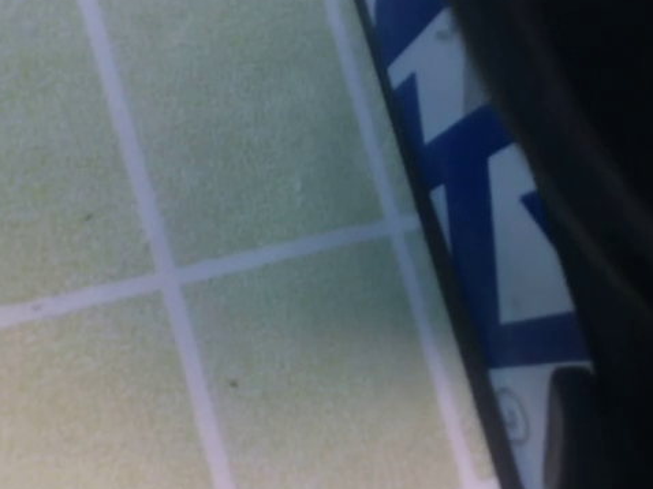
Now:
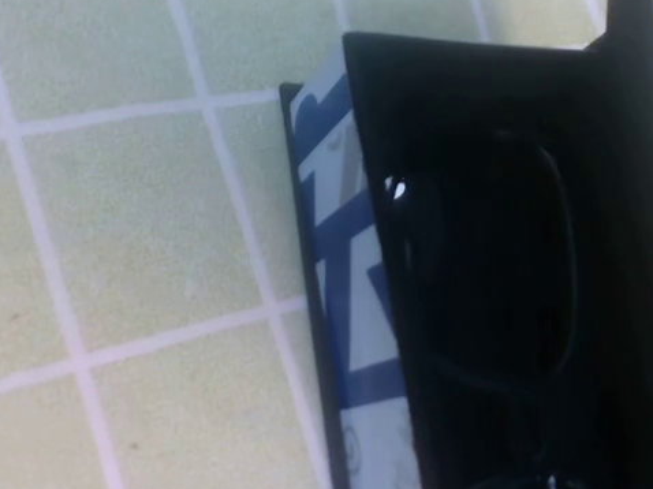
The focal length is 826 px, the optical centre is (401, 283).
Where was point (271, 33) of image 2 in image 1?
out of view
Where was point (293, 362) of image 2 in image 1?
[420, 290]
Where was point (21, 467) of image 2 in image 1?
[95, 405]
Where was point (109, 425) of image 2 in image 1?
[203, 357]
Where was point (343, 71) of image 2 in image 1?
moved
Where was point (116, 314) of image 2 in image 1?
[211, 220]
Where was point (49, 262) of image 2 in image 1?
[130, 151]
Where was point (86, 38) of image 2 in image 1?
out of view
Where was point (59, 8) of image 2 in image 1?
out of view
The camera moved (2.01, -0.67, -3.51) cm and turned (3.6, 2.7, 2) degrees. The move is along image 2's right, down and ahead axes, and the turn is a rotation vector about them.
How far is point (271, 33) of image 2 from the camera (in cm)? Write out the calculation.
Same point in image 1: out of view, so can't triangulate
Estimated depth ≈ 19.3 cm
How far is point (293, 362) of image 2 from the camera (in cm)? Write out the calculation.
Same point in image 1: (420, 290)
Lens distortion: small
Without the rotation = (420, 290) rotated by (-3.6, -2.7, -2) degrees = (382, 342)
Disparity in x = 382 − 293 = 89 px
Pixels from centre = 382 − 401 = -19 px
Depth = (focal length × move right − pixels from centre × move ahead) ÷ disparity = (826 × 2.01 − (-19) × (-3.51)) ÷ 89 = (1660.26 − 66.69) ÷ 89 = 1593.57 ÷ 89 = 17.9 cm
